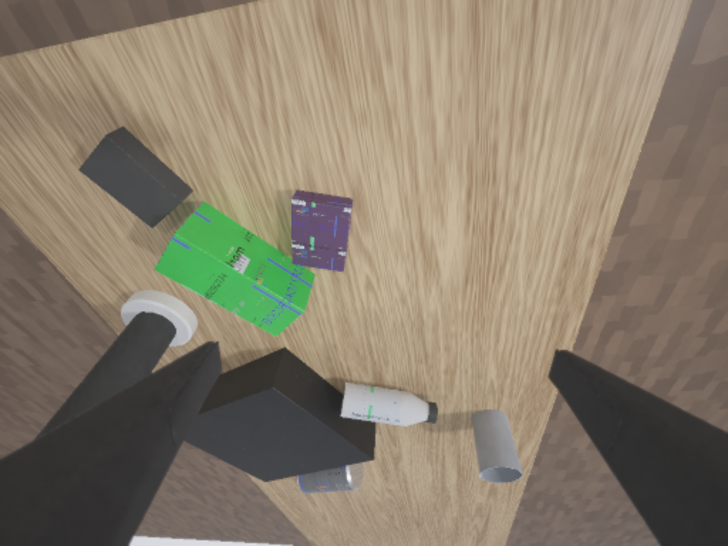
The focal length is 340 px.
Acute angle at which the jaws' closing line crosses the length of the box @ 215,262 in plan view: 38°
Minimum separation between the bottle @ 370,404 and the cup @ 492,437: 8cm
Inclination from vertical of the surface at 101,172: 90°
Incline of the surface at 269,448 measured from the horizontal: 0°
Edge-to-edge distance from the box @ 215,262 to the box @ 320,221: 1cm
